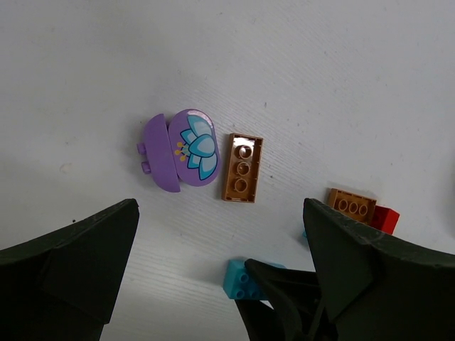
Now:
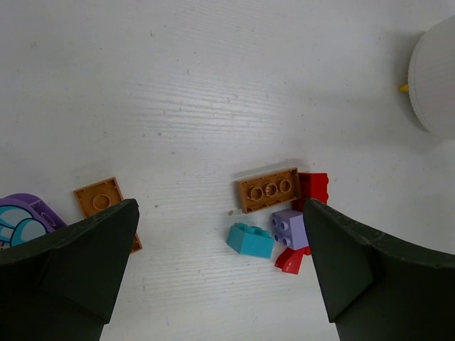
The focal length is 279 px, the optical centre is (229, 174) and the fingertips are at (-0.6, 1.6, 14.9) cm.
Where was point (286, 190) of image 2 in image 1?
[362, 213]
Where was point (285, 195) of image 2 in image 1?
[361, 217]
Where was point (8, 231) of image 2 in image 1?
[193, 137]
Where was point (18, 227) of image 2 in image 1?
[199, 138]
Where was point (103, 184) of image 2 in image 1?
[253, 139]
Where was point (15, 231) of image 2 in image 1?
[196, 139]
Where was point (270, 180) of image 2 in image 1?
[354, 200]
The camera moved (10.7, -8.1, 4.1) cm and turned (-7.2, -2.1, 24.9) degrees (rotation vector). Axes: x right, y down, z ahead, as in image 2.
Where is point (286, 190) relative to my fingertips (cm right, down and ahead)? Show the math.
In image 1: (362, 213)
Lens distortion: small
Corrected for the turn = (362, 213) rotated by (7.2, 2.1, -24.9) degrees = (372, 116)
Parallax in x = 372 - 286 = 86 px
Pixels from centre = 372 - 229 = 143 px
Depth = (focal length × move right - pixels from centre × move ahead) / parallax = (279 × 10.7 - 143 × 4.1) / 86 = (2985.3 - 586.3) / 86 = 2399 / 86 = 27.9 cm
Right of the camera = (x - centre x) × depth / focal length = (286 - 229) × 27.9 / 279 = 5.7 cm
Down from the camera = (y - centre y) × depth / focal length = (190 - 174) × 27.9 / 279 = 1.6 cm
Offset = (right, down, depth) - fingertips = (5.7, 1.6, 27.9) - (-0.6, 1.6, 14.9) = (6.3, 0.0, 13.0) cm
Is that point where the fingertips would close? no
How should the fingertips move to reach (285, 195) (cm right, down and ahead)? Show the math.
In image 1: (361, 217)
Lens distortion: small
Corrected for the turn = (361, 217) rotated by (7.2, 2.1, -24.9) degrees = (372, 120)
Parallax in x = 372 - 285 = 87 px
Pixels from centre = 372 - 229 = 143 px
Depth = (focal length × move right - pixels from centre × move ahead) / parallax = (279 × 10.7 - 143 × 4.1) / 87 = (2985.3 - 586.3) / 87 = 2399 / 87 = 27.6 cm
Right of the camera = (x - centre x) × depth / focal length = (285 - 229) × 27.6 / 279 = 5.5 cm
Down from the camera = (y - centre y) × depth / focal length = (195 - 174) × 27.6 / 279 = 2.1 cm
Offset = (right, down, depth) - fingertips = (5.5, 2.1, 27.6) - (-0.6, 1.6, 14.9) = (6.1, 0.5, 12.7) cm
Is that point where the fingertips would close? no
